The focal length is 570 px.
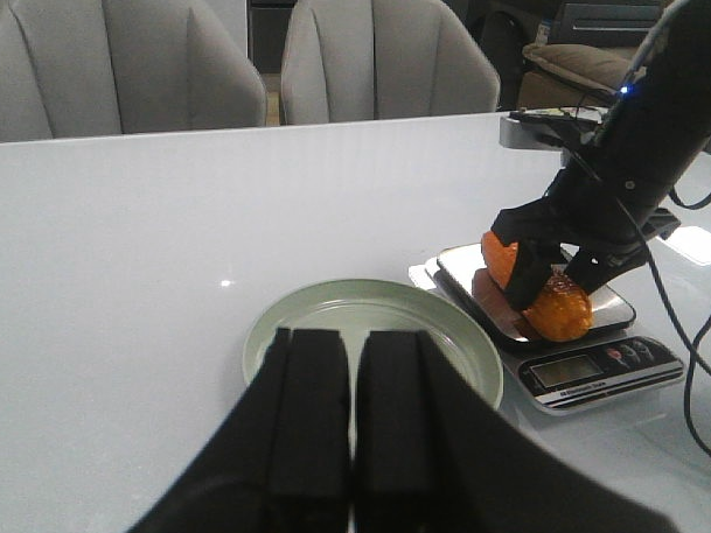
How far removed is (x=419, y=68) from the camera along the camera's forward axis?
3.994ft

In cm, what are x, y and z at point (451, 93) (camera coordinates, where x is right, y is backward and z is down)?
(20.5, -121.2, -37.0)

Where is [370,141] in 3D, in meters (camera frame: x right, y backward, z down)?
(0.023, -0.871, -0.192)

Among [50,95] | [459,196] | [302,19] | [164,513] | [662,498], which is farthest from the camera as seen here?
[302,19]

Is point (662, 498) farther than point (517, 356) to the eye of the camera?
No

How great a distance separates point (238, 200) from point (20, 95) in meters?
0.50

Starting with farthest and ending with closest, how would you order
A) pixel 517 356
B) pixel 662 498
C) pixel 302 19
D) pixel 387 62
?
1. pixel 387 62
2. pixel 302 19
3. pixel 517 356
4. pixel 662 498

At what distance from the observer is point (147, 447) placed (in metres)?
0.39

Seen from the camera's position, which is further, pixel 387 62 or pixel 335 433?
pixel 387 62

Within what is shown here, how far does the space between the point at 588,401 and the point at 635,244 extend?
0.12m

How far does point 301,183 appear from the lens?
0.74m

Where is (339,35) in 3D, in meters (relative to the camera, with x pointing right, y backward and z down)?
(-0.034, -1.155, -0.474)

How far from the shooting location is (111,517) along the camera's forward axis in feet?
1.15

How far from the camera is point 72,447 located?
15.28 inches

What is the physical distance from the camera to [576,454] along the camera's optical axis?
41.4cm

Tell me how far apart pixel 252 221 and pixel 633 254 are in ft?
1.29

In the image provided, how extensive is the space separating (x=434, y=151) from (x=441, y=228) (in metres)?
0.23

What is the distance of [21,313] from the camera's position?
0.49m

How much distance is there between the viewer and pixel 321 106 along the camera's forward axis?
1159 mm

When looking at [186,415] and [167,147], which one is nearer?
[186,415]

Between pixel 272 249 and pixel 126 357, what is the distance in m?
0.19

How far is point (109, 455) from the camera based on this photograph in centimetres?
38.5

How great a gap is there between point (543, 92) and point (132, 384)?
5.658 ft
